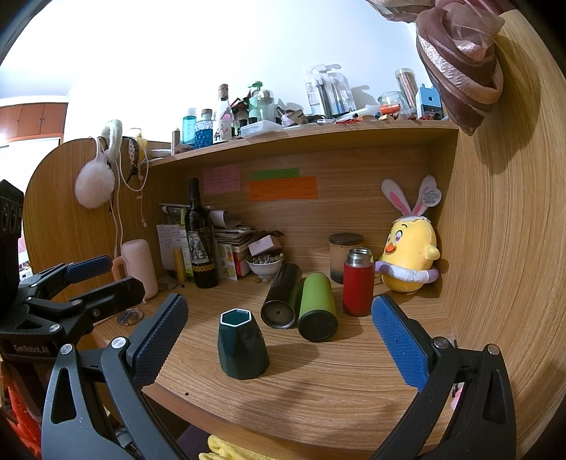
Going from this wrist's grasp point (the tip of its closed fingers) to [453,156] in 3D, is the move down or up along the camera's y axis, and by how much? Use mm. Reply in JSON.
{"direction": "up", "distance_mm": 187}

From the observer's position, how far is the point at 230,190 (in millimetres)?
692

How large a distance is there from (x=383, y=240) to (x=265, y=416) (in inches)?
20.53

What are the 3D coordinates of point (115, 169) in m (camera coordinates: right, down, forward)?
(-0.432, -0.171, 0.435)

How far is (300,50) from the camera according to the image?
50.9 cm

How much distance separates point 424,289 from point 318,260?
0.322 m

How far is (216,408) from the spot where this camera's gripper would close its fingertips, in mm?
214

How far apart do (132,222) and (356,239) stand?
611mm

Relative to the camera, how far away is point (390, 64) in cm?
43.4

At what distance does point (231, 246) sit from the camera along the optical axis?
23.36 inches

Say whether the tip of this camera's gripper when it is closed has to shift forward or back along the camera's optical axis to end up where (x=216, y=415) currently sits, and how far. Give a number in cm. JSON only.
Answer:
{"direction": "forward", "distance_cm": 6.2}

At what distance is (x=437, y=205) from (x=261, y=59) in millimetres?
692

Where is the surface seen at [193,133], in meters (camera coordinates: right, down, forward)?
(-0.259, -0.304, 0.570)

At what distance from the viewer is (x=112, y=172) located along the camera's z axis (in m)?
0.402

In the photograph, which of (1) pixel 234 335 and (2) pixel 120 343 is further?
(1) pixel 234 335

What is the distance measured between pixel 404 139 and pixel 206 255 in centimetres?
55.9

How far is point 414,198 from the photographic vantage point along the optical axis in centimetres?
50.1

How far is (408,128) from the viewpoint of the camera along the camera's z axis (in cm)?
29.7

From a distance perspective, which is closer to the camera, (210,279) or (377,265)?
(377,265)

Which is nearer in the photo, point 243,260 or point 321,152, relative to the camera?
point 321,152

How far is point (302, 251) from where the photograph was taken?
653 mm

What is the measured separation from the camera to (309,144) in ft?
1.498

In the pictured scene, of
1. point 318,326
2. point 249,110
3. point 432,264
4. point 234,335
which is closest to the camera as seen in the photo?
point 234,335

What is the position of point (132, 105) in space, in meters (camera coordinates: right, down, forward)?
(-0.774, -0.676, 0.794)

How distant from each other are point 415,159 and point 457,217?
0.768ft

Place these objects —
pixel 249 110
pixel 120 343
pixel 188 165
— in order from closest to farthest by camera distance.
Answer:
pixel 120 343, pixel 249 110, pixel 188 165

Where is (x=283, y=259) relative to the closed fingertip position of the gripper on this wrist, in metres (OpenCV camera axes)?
(0.011, 0.042, 0.551)
